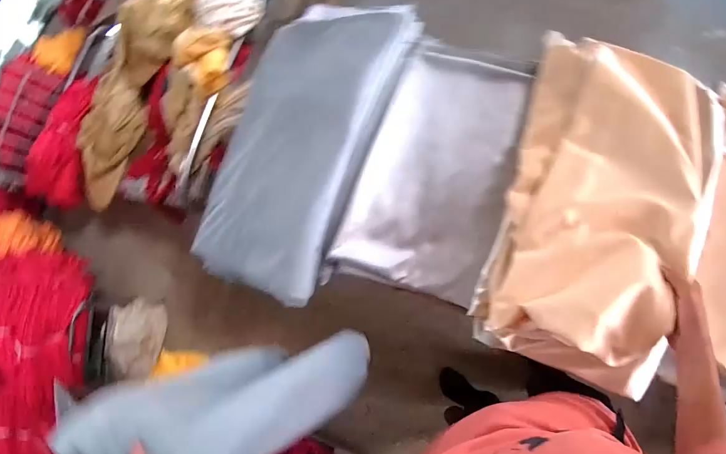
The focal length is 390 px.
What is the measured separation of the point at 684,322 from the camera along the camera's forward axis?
13.10 inches

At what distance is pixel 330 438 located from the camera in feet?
3.863

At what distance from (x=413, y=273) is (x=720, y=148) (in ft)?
1.863

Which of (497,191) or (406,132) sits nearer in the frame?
(497,191)

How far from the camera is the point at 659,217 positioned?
392 millimetres

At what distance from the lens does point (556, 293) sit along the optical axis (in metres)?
0.420

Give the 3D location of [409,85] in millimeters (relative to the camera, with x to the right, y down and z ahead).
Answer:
(76, -259, 666)

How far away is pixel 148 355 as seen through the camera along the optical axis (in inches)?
62.06

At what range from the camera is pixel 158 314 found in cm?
165.4

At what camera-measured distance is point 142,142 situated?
1507 mm

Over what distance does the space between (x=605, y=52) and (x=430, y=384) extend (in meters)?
1.133

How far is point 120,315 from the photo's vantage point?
5.159 ft

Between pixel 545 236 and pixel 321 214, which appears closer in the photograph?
pixel 545 236

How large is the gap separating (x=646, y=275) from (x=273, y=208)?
0.571 meters

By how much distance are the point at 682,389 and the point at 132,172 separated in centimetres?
194.8

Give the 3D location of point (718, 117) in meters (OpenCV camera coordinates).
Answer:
(0.572, -0.220, 0.423)

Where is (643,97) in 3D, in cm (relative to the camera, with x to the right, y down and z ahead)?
(40.9, -22.0, 45.0)

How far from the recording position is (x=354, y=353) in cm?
62.1

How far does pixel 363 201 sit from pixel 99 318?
5.833 ft

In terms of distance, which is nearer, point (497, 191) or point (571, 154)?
point (571, 154)

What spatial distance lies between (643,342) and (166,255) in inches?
72.37
